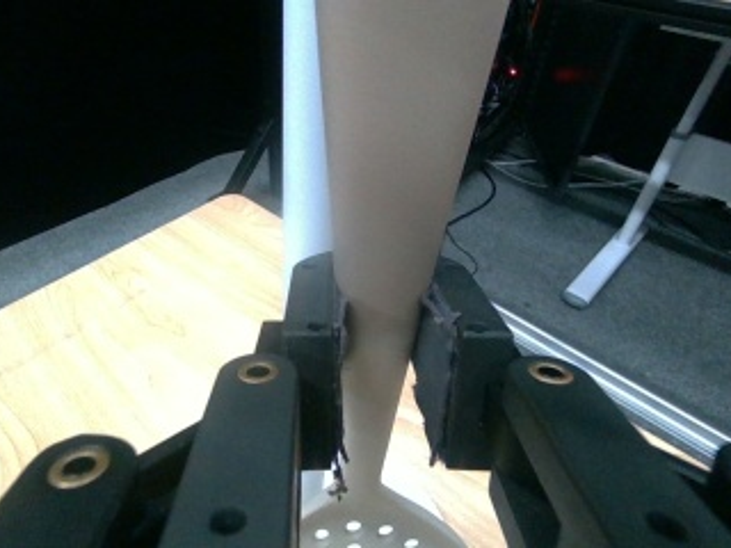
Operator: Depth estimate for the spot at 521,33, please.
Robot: about 1.82 m
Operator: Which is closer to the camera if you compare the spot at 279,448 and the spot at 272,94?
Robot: the spot at 279,448
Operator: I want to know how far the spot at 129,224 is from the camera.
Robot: about 1.46 m
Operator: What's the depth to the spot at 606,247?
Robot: about 1.58 m
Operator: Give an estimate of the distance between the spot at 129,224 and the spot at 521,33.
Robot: about 1.51 m
